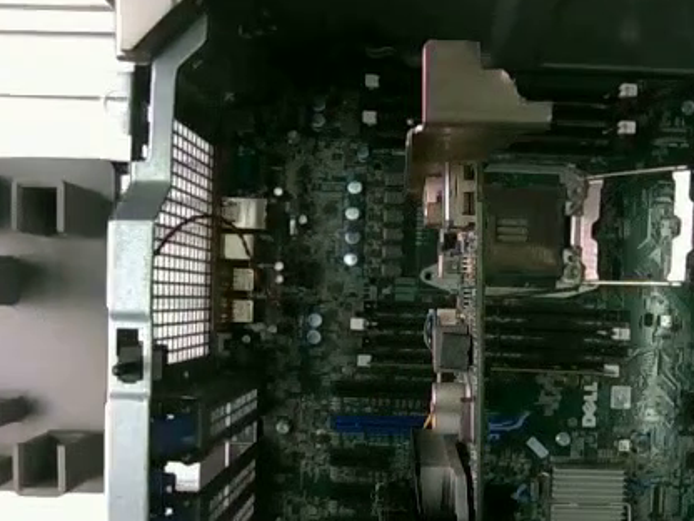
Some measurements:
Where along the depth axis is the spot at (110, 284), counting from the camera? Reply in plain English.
Somewhere near 24.8 cm.
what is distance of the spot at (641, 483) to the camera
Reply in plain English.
About 36.1 cm.
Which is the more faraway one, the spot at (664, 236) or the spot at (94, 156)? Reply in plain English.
I think the spot at (94, 156).
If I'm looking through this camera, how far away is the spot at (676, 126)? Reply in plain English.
37.0 cm, roughly.
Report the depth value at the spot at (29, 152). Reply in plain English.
It's 43.8 cm away.
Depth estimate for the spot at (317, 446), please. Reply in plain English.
Its depth is about 38.6 cm.
